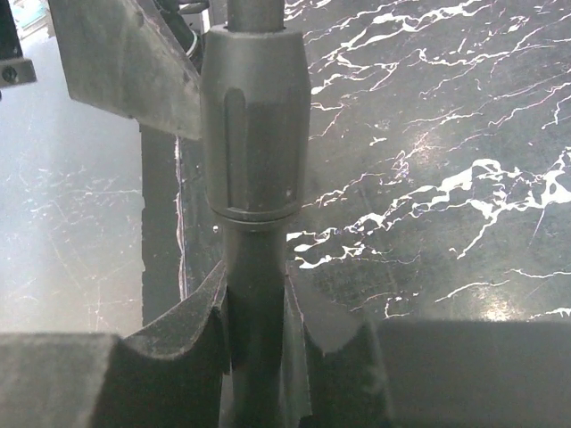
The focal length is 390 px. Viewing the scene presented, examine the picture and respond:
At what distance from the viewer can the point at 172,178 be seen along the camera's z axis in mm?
461

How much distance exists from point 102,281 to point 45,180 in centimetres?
23.0

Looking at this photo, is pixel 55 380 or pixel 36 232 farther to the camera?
pixel 36 232

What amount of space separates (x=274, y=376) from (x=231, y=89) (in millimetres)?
90

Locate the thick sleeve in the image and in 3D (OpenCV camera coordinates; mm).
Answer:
[254, 125], at (-7, -19, 82)

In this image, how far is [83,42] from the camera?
13.5 centimetres

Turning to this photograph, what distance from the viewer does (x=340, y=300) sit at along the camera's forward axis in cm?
33.3

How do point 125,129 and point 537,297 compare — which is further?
point 125,129

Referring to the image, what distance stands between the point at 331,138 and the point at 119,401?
1.255 ft

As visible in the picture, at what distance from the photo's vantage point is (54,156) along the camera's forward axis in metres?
0.573

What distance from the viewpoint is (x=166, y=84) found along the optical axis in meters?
0.125

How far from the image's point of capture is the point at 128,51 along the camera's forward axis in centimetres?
12.7

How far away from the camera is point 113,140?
20.96 inches

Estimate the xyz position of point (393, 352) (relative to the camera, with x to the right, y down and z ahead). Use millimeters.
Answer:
(9, 12, 34)

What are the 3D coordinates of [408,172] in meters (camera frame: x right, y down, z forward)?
(0.110, -0.038, 0.357)

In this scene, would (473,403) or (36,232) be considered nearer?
(473,403)

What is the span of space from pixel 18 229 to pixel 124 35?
0.538 metres

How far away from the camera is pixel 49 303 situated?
0.455 m
